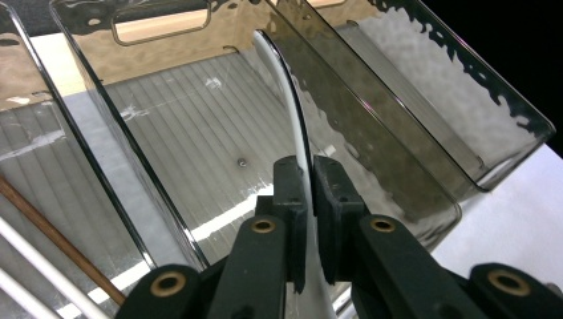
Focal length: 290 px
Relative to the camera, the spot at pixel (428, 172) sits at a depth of 7.7 inches.
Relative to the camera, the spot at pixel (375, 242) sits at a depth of 2.5 inches.
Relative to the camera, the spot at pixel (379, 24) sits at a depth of 14.8 inches.
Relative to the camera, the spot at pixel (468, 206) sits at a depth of 11.6 inches.
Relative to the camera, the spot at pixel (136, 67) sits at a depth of 10.0 inches.
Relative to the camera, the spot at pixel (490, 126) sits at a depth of 12.3 inches.
